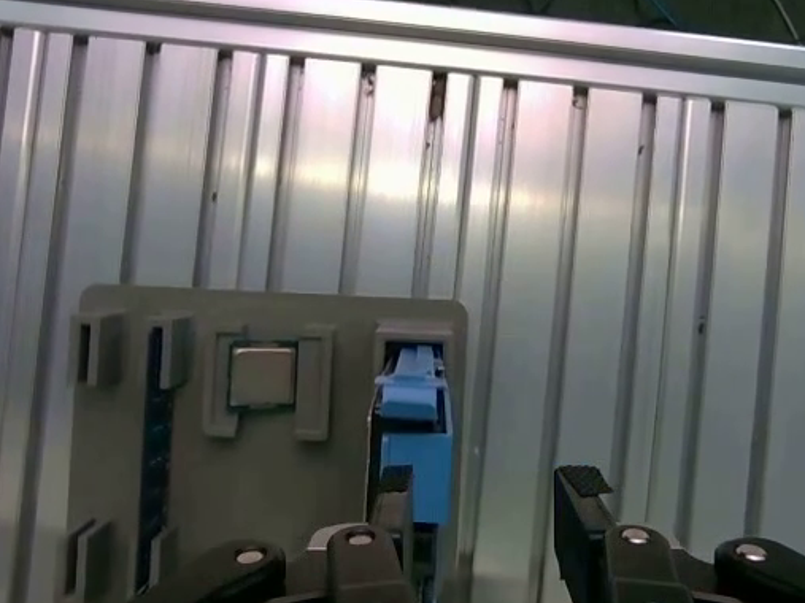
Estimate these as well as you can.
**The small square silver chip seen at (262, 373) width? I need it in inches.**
1.3

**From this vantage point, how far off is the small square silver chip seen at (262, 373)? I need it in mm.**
326

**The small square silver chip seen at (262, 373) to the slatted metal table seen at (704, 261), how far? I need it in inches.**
9.9

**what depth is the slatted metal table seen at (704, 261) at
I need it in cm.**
36.0

